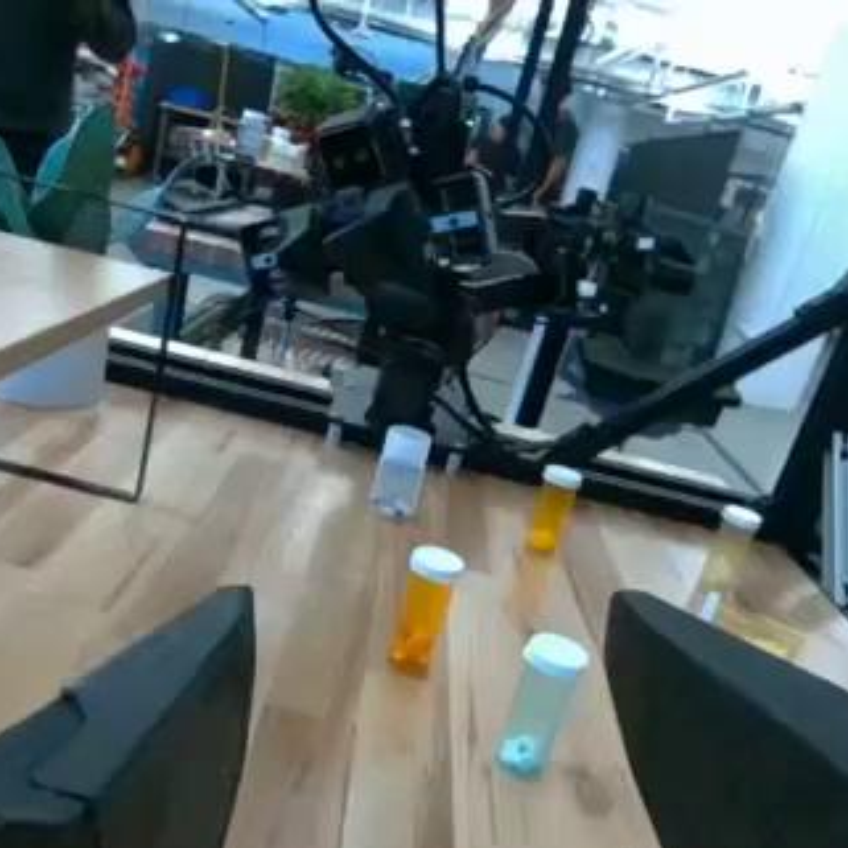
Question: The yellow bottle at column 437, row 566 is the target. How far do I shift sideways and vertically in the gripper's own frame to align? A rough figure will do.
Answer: right by 2cm, down by 13cm

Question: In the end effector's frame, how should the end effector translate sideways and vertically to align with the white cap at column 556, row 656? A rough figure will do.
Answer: right by 7cm, down by 14cm

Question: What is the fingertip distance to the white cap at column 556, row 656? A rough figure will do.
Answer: 27cm

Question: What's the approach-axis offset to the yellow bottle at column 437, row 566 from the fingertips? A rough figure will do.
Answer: 30cm

